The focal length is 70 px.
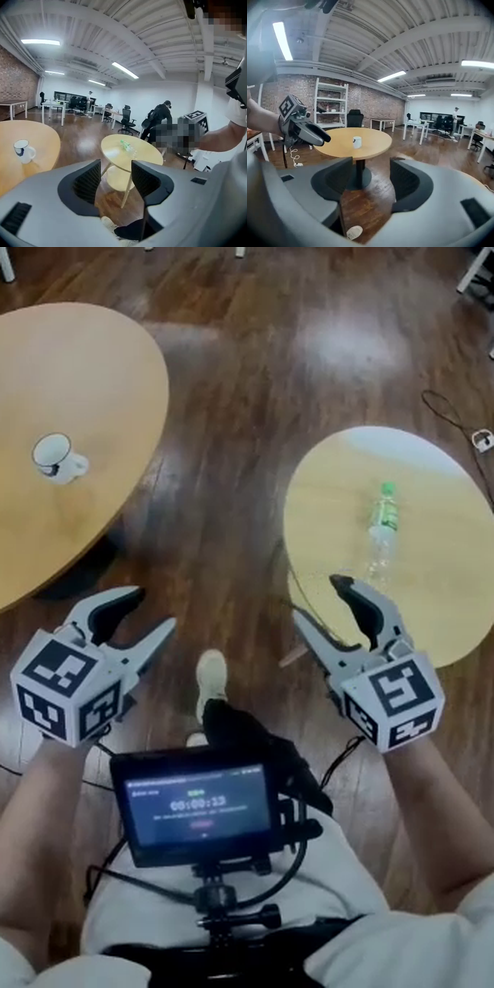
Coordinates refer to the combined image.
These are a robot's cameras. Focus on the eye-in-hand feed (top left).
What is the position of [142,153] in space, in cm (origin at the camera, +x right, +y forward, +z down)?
(16.8, 60.3, 26.2)

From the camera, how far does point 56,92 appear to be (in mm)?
3565

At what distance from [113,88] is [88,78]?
6.430 ft

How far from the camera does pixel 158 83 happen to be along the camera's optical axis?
107.06 inches

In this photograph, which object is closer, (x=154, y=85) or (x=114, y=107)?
(x=154, y=85)

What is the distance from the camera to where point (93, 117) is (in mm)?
4509

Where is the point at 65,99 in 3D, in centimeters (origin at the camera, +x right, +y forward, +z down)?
(-407.7, 409.3, -169.4)

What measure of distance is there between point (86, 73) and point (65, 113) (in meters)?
2.785

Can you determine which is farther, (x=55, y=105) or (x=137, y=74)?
(x=137, y=74)

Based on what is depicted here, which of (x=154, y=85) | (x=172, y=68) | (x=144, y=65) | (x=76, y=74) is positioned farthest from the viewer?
(x=76, y=74)

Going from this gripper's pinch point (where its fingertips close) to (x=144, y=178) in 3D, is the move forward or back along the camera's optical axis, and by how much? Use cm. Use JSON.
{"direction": "back", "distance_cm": 2.5}

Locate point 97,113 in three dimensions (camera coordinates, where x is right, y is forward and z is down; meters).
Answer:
(-2.160, 5.831, -0.875)

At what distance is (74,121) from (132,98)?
123.07 inches

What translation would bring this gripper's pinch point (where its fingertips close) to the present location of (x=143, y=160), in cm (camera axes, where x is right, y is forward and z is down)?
(15.4, 39.9, 22.6)

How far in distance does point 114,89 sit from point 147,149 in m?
5.106

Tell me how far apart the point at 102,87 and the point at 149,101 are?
156.35 inches

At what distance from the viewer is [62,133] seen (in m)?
1.623

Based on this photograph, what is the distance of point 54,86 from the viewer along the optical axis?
327.7 cm

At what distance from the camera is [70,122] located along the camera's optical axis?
8.218ft

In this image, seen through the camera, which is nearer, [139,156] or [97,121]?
[139,156]

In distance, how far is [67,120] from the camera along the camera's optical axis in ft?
8.709

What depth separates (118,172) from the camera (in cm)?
85.3

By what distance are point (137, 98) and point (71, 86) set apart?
4402mm

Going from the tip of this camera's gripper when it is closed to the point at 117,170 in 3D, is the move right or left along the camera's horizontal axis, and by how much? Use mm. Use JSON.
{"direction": "left", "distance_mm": 72}

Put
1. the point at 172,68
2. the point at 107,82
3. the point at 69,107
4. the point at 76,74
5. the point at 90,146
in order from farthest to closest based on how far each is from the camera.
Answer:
1. the point at 107,82
2. the point at 69,107
3. the point at 76,74
4. the point at 172,68
5. the point at 90,146

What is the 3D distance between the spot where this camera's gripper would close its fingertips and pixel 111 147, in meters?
0.503

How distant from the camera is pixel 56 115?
2821 mm
